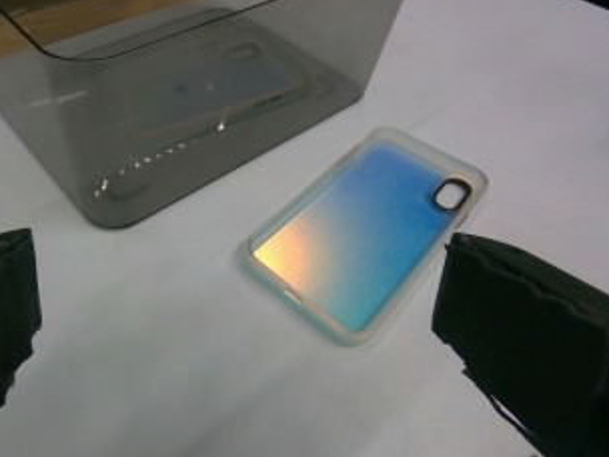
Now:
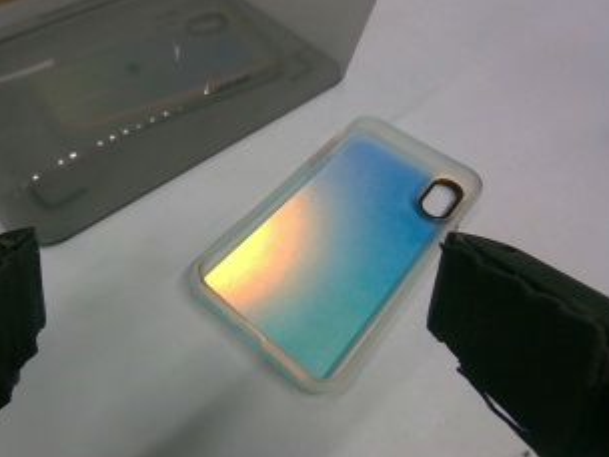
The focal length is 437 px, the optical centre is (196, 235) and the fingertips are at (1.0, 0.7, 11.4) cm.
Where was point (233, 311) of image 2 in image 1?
[278, 278]
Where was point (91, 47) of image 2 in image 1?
[145, 71]
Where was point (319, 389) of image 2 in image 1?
[353, 341]
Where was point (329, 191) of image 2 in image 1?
[354, 187]
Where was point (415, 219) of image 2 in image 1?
[430, 211]
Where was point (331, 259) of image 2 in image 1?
[358, 242]
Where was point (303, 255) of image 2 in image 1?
[334, 238]
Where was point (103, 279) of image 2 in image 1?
[166, 255]
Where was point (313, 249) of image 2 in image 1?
[342, 233]
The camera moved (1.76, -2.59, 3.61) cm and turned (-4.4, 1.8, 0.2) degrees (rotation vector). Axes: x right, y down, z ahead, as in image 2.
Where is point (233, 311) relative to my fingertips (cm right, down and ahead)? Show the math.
In image 1: (278, 278)
Lens distortion: small
With the camera's turn undone = (278, 278) rotated by (4.4, -1.8, -0.2) degrees = (264, 244)
Parallax in y = 244 − 311 = -67 px
Pixels from centre = 244 − 235 = 9 px
Depth = (focal length × move down − pixels from centre × move ahead) / parallax = (437 × (-2.59) − 9 × 3.61) / (-67) = (-1131.83 − 32.49) / (-67) = -1164.32 / (-67) = 17.4 cm
Right of the camera = (x − centre x) × depth / focal length = (233 − 196) × 17.4 / 437 = 1.5 cm
Down from the camera = (y − centre y) × depth / focal length = (311 − 235) × 17.4 / 437 = 3.0 cm
From the fingertips = (right, down, depth) − fingertips = (1.5, 3.0, 17.4) − (1.0, 0.7, 11.4) = (0.5, 2.3, 6.0) cm
Would closing now pinch that exact spot? no
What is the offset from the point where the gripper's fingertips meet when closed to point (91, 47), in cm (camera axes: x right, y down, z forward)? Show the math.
In image 1: (145, 71)
Lens distortion: small
With the camera's turn undone = (145, 71) rotated by (4.4, -1.8, -0.2) degrees = (128, 31)
Parallax in x = 128 − 91 = 37 px
Pixels from centre = 128 − 196 = -68 px
Depth = (focal length × move right − pixels from centre × move ahead) / parallax = (437 × 1.76 − (-68) × 3.61) / 37 = (769.12 − (-245.48)) / 37 = 1014.6 / 37 = 27.4 cm
Right of the camera = (x − centre x) × depth / focal length = (91 − 196) × 27.4 / 437 = -6.6 cm
Down from the camera = (y − centre y) × depth / focal length = (47 − 235) × 27.4 / 437 = -11.8 cm
From the fingertips = (right, down, depth) − fingertips = (-6.6, -11.8, 27.4) − (1.0, 0.7, 11.4) = (-7.6, -12.5, 16.0) cm
Would closing now pinch that exact spot? no
